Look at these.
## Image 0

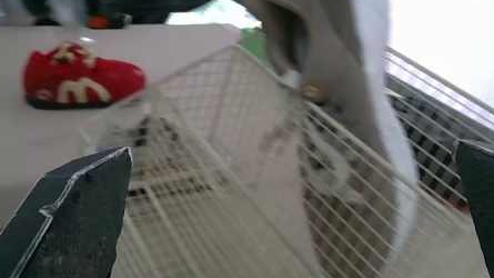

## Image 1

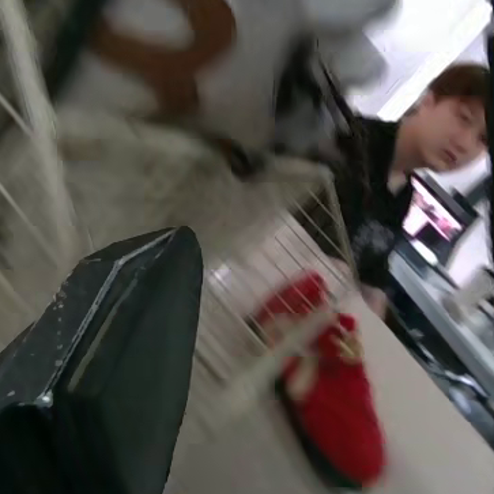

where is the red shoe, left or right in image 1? right
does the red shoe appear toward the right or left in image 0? left
